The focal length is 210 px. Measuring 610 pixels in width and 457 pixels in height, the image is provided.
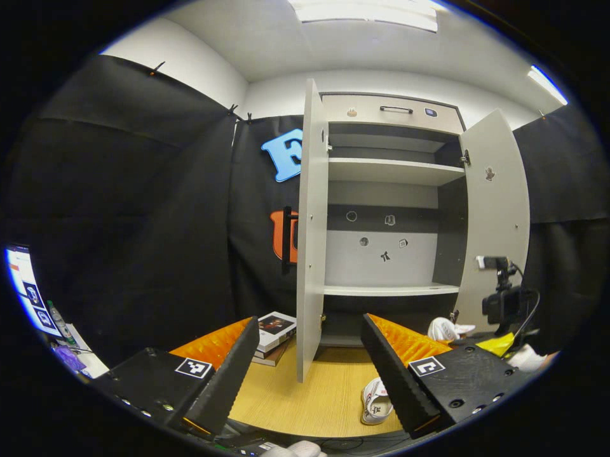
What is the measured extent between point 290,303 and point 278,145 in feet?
3.03

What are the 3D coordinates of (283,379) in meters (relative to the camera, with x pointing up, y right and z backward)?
(-0.521, -0.075, -0.451)

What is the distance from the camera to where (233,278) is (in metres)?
0.99

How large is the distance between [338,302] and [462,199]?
0.63 meters

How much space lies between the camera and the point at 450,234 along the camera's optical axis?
58.7cm

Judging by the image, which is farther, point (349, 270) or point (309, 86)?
point (349, 270)

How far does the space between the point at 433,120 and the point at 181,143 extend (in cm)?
99.9

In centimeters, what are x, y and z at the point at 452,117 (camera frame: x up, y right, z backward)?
(47.1, 53.6, -48.9)

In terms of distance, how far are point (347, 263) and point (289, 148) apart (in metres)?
0.70

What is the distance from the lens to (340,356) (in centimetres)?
57.6

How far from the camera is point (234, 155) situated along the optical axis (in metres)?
0.98

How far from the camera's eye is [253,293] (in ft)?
3.22

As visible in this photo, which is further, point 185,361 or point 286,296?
point 286,296

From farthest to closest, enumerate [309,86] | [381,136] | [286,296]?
[286,296] > [381,136] > [309,86]

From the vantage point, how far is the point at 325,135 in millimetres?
491

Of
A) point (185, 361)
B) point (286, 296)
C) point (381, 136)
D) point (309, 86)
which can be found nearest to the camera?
point (185, 361)

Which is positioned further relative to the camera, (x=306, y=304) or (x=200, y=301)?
(x=200, y=301)

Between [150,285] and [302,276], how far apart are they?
0.66 meters

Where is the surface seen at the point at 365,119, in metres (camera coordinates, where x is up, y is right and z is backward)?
(0.399, 0.186, -0.541)

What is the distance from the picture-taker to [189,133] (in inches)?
28.19

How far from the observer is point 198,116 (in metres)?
0.74

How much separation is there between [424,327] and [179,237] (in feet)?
3.32

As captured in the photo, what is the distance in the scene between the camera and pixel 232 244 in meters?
0.99
